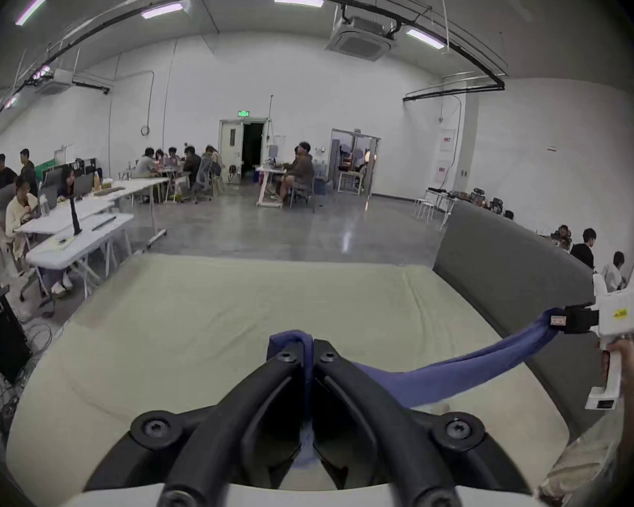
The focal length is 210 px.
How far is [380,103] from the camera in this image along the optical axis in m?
5.724

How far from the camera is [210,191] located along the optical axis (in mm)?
4592

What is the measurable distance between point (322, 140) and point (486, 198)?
5672mm

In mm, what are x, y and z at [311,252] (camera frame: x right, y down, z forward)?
(-62, -11, 2543)

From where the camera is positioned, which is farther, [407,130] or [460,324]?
[407,130]

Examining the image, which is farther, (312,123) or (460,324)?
(312,123)

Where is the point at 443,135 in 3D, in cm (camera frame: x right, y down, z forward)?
(470.4, -425.0, 615.9)

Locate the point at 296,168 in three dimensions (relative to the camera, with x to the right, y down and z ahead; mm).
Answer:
(-372, -1590, 3742)

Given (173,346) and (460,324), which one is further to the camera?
(460,324)

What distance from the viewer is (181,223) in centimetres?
279.3

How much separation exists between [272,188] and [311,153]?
262.4 cm

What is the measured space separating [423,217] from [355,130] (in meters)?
3.476

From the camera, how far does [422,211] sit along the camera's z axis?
618.5 cm

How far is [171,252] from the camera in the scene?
197.5 cm

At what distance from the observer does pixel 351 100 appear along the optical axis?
219.27 inches

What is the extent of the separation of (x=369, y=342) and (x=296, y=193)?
4.136m

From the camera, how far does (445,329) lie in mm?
807

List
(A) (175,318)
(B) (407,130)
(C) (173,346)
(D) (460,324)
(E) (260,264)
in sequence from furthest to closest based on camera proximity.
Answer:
(B) (407,130) > (E) (260,264) > (D) (460,324) > (A) (175,318) > (C) (173,346)

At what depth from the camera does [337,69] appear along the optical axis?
501.4 cm

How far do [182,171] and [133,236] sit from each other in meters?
1.934

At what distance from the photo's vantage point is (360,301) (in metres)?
0.952

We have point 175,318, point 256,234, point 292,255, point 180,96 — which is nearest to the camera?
point 175,318

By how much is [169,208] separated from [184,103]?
4068mm
